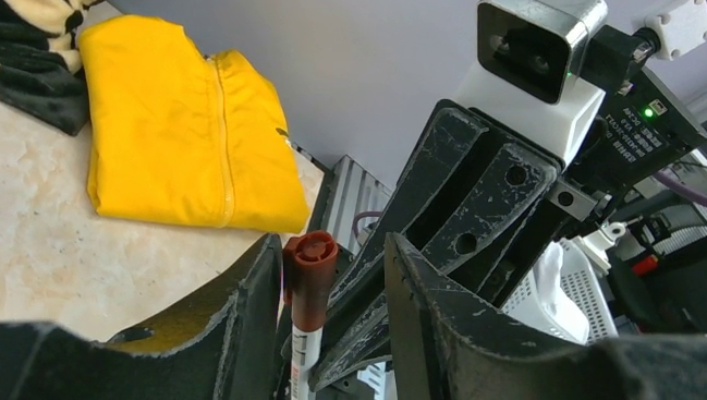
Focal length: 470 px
From where the picture was taken, the spot at x=224, y=190 is about 51.4 cm away.
Looking at the spot at x=701, y=118 and the spot at x=71, y=312, what sits nearer the lens is the spot at x=71, y=312.
In camera coordinates, the spot at x=320, y=216 has a depth of 69.9 cm.
